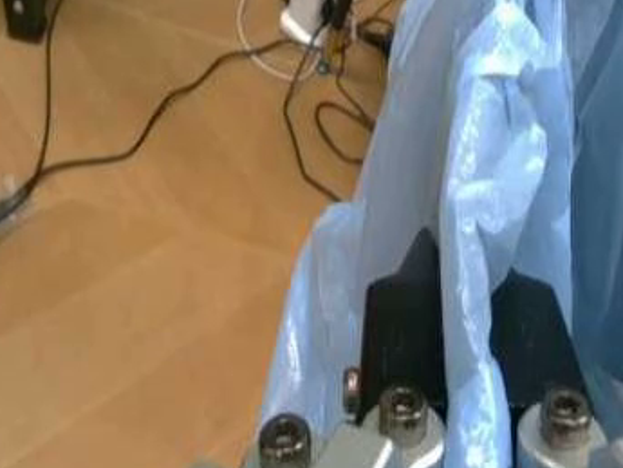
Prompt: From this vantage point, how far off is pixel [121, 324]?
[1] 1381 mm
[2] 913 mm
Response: [2] 913 mm

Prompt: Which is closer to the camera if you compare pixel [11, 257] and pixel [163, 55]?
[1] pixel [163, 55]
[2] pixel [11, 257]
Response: [2] pixel [11, 257]

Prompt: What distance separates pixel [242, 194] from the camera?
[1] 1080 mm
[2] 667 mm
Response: [1] 1080 mm

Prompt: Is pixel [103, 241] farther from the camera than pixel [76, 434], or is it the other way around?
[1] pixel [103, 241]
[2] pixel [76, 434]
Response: [1] pixel [103, 241]

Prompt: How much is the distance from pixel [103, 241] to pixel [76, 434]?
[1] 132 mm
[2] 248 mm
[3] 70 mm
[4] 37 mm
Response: [2] 248 mm

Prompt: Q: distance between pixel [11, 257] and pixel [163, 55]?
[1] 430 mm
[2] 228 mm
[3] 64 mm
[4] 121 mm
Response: [1] 430 mm

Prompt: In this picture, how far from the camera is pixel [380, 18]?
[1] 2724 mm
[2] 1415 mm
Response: [2] 1415 mm

